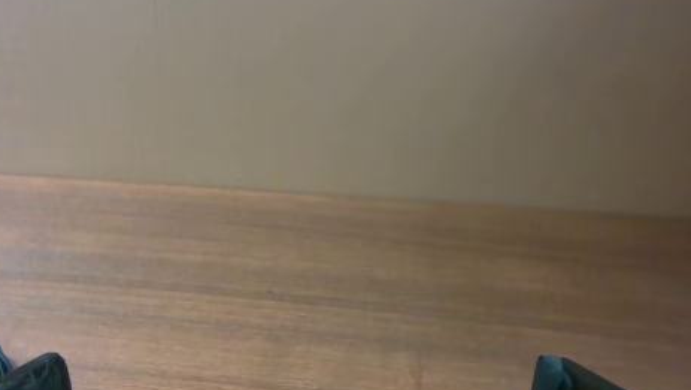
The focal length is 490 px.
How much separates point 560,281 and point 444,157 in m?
0.21

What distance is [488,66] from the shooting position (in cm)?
57.5

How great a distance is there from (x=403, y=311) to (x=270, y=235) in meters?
0.18

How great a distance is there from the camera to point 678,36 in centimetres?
56.5

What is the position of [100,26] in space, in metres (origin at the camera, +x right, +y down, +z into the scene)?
(-0.288, -0.198, 0.548)

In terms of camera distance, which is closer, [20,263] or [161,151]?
[20,263]

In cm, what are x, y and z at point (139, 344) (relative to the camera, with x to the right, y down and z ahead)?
(-15.7, 11.4, 35.6)

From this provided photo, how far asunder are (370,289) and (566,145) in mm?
334

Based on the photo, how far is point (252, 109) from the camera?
1.943 ft

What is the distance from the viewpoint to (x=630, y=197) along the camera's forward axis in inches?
25.50

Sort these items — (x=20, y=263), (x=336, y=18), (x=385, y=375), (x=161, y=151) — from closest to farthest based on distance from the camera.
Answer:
(x=385, y=375) → (x=20, y=263) → (x=336, y=18) → (x=161, y=151)

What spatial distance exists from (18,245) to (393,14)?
469mm

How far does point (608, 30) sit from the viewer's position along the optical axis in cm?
56.1

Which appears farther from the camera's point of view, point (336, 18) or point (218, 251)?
point (336, 18)

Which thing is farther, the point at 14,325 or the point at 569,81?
the point at 569,81

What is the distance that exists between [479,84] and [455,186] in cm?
13.1

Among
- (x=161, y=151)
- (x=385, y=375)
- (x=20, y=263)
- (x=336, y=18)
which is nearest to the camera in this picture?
(x=385, y=375)

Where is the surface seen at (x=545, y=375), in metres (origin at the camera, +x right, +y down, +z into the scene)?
(0.040, 0.036, 0.099)

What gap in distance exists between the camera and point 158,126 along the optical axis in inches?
23.62

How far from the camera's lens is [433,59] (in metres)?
0.57

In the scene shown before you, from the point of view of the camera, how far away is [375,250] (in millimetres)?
517

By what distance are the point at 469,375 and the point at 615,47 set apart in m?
0.42

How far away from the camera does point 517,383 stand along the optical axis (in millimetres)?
358
